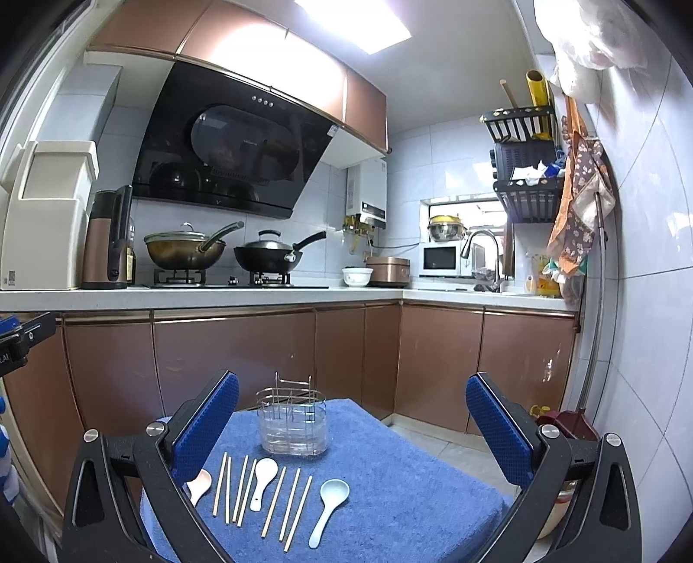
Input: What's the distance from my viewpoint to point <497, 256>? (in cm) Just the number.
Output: 145.8
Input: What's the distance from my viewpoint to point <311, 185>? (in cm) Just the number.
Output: 161.6
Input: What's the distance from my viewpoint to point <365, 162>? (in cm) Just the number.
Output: 178.0
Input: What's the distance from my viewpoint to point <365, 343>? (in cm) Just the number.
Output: 119.4
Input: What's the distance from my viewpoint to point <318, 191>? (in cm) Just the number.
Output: 166.3
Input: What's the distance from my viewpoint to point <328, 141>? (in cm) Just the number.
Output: 121.0
